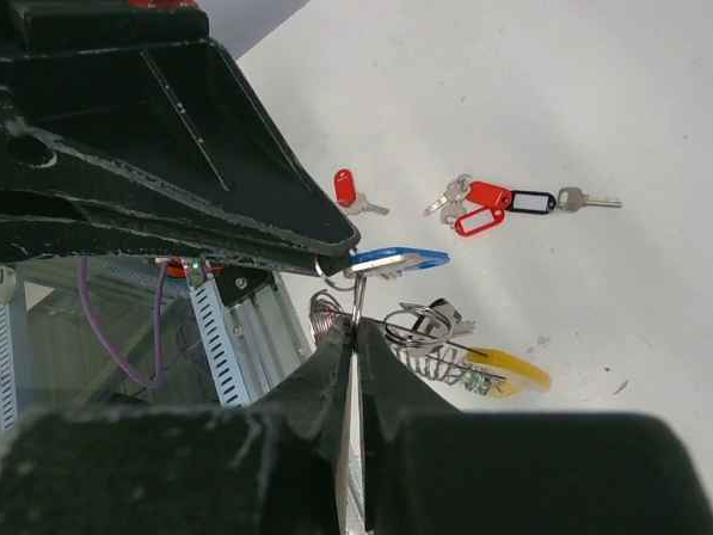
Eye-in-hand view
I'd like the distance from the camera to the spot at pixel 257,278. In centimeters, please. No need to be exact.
Depth: 54 centimeters.
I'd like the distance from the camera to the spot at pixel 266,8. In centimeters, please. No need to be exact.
Depth: 69 centimeters.
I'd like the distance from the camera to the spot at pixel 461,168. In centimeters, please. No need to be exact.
Depth: 47 centimeters.
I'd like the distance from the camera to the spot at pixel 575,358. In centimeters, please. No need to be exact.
Depth: 38 centimeters.
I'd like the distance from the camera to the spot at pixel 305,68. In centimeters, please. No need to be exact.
Depth: 61 centimeters.
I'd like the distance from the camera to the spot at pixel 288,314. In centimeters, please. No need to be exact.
Depth: 51 centimeters.
